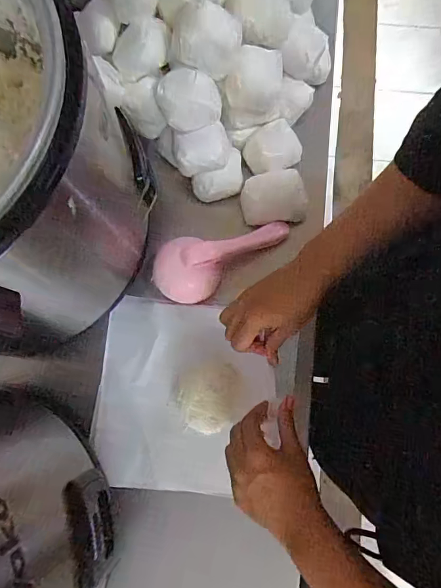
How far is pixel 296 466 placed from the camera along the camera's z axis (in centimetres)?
43.5

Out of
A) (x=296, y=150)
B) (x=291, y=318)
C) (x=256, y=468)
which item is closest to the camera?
(x=256, y=468)

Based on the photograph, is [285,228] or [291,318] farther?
[285,228]

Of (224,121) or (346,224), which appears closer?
(346,224)

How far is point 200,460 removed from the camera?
1.842 ft

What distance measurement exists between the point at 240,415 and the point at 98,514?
20.1 centimetres

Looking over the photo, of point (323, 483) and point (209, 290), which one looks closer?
point (209, 290)

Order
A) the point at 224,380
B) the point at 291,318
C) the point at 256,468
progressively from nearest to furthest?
1. the point at 256,468
2. the point at 291,318
3. the point at 224,380

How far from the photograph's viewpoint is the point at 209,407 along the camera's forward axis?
20.85 inches

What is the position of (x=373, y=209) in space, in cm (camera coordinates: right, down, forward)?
(16.1, -9.0, 43.2)

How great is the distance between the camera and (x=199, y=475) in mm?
553

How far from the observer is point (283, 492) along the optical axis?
41.3 centimetres

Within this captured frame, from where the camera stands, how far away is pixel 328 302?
0.482 meters

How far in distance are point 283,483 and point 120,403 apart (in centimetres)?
26.1

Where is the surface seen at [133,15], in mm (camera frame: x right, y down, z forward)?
(-110, -354, 522)

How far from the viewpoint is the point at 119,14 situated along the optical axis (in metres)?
0.537

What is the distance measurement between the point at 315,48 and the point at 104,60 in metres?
0.300

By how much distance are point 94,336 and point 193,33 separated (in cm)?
39.9

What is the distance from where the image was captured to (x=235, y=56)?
1.737 feet

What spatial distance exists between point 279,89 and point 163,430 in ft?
1.660

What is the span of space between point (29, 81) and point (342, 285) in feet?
1.417

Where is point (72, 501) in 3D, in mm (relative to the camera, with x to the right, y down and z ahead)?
(-154, 216, 427)

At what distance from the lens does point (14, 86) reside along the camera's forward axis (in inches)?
18.60
